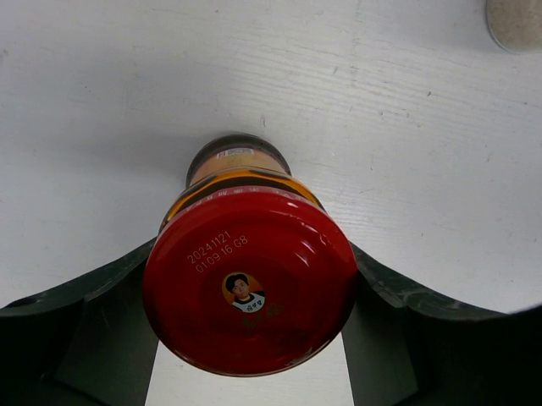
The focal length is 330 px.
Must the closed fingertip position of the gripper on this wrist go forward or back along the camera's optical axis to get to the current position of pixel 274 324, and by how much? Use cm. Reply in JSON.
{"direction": "back", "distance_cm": 4.6}

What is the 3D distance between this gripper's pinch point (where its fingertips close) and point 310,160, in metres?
0.099

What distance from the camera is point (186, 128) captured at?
213 millimetres

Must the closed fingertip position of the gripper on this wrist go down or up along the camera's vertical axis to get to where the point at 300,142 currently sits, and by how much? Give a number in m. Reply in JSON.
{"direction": "up", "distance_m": 0.059}

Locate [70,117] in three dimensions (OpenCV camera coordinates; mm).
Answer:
(-120, -55, 204)

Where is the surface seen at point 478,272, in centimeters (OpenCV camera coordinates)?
(17.7, 5.5, 27.3)

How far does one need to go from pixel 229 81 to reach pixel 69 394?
0.591 ft

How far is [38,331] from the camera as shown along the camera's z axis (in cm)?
5.9

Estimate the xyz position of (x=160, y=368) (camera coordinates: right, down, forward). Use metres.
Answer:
(-0.086, 0.134, 0.273)

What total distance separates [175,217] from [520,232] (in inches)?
11.27

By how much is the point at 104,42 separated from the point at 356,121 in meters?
0.162

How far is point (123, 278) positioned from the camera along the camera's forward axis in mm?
94

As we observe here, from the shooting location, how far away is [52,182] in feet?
0.707

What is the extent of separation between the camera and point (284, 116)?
216mm

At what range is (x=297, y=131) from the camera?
0.220 metres

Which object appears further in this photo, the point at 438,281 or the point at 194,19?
the point at 438,281

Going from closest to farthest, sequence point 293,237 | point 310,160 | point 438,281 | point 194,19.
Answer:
point 293,237 < point 194,19 < point 310,160 < point 438,281

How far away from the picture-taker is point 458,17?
0.677 feet

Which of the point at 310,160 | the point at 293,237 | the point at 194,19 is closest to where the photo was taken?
the point at 293,237

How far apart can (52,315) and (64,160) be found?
0.591ft

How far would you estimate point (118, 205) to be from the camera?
0.225m

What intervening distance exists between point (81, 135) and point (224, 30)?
0.110 meters

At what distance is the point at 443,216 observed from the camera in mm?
252

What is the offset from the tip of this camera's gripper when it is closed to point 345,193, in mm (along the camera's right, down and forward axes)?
(64, -26, 89)

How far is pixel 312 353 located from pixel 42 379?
0.249 feet

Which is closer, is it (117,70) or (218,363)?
(218,363)

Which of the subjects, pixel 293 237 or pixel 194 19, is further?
pixel 194 19
